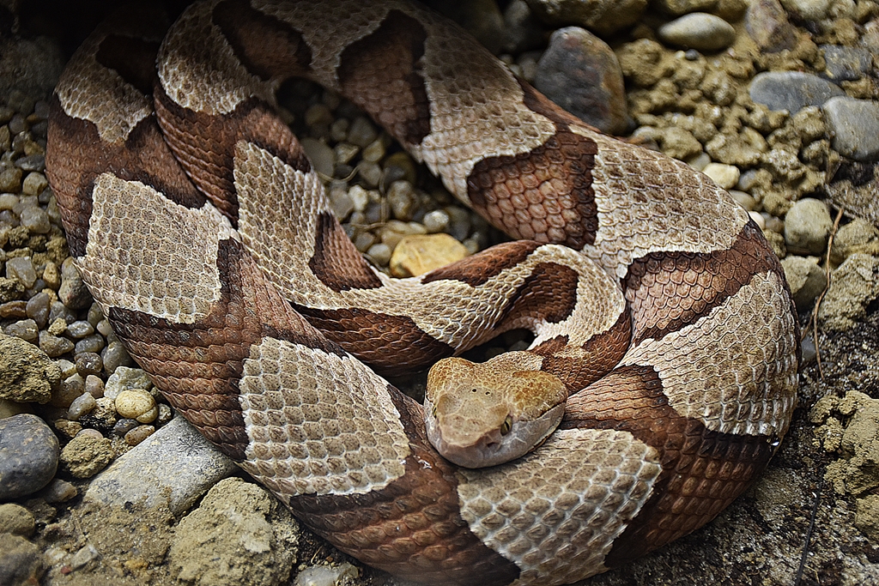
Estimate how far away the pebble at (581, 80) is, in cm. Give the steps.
Opposite edges: (537, 63), (629, 119)
Real size ≈ 3.3 cm
Size in pixels = √((629 - 537)² + (119 - 63)²) = 108 px
Focal length ≈ 1760 px
Depth = focal length · real size / size in pixels = 1760 · 3.3 / 108 = 53.8 cm
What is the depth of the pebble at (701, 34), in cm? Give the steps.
Opposite edges: (660, 27), (734, 41)
Real size ≈ 2.8 cm
Size in pixels = √((734 - 660)² + (41 - 27)²) = 75 px
Depth = focal length · real size / size in pixels = 1760 · 2.8 / 75 = 65.7 cm
